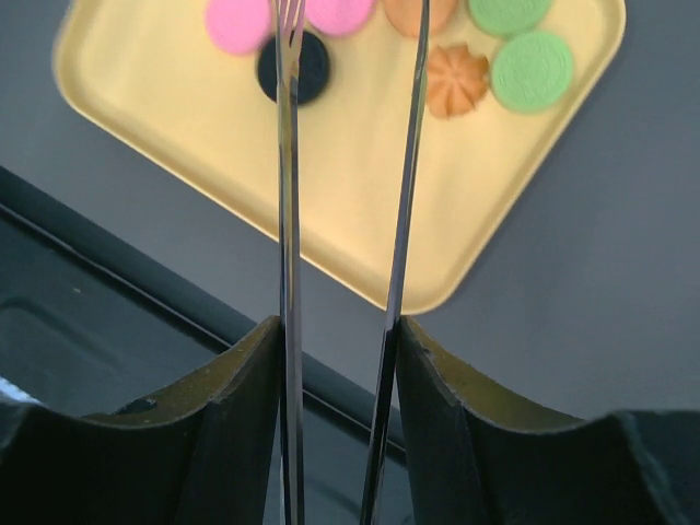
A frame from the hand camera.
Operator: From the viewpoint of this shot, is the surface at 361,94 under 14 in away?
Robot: yes
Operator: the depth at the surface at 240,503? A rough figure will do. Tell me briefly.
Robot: 3 in, roughly.
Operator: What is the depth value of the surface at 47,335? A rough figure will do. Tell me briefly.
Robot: About 13 in.
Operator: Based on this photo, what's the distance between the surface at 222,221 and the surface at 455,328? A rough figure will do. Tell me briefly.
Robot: Close to 7 in.
